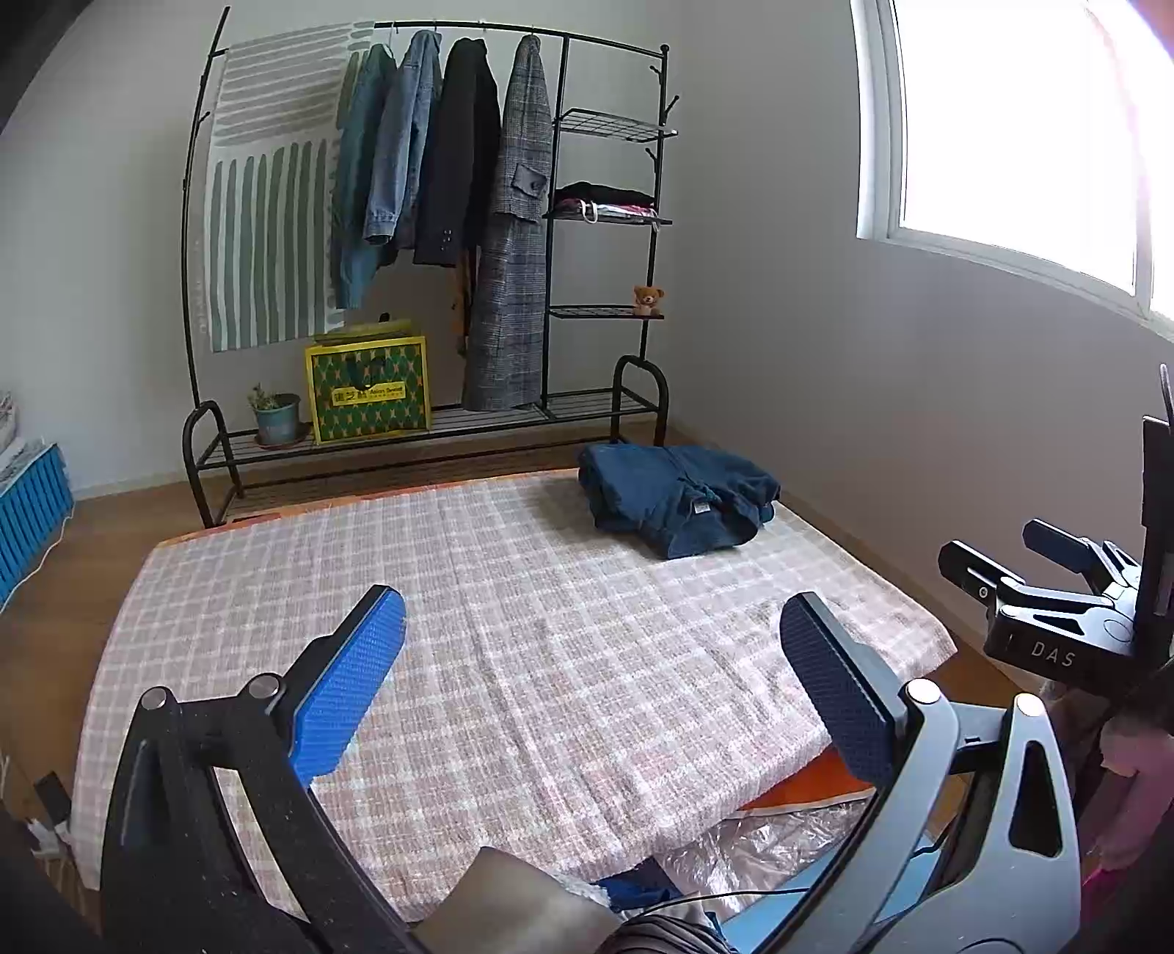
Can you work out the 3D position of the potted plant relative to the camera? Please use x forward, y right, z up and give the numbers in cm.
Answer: (99.1, -82.4, 13.1)
